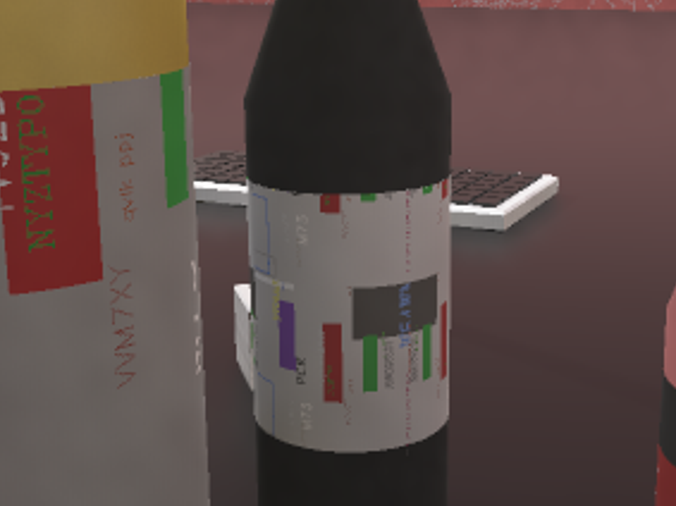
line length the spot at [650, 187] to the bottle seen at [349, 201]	60.1 centimeters
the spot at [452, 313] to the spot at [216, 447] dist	18.5 centimeters
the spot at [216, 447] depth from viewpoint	41.0 centimeters
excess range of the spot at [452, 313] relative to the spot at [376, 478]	24.1 centimeters
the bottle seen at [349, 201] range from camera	29.4 centimeters
